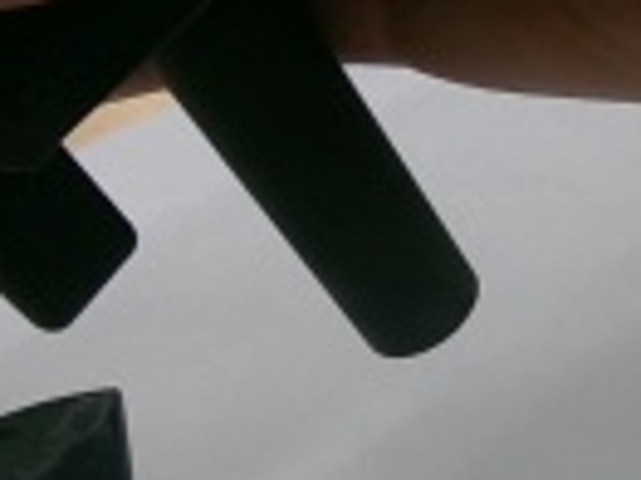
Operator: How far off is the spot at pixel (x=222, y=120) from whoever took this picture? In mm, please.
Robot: Looks like 169 millimetres.
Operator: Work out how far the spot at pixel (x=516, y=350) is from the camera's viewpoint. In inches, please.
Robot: 13.4 inches or so.
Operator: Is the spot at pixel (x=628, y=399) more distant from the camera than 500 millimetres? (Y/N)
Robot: N.
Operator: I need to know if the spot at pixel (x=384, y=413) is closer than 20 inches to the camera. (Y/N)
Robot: Y.
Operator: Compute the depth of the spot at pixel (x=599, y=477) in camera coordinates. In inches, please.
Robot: That's 11.2 inches.
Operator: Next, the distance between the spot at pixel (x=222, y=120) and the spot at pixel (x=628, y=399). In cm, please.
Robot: roughly 19.0 centimetres
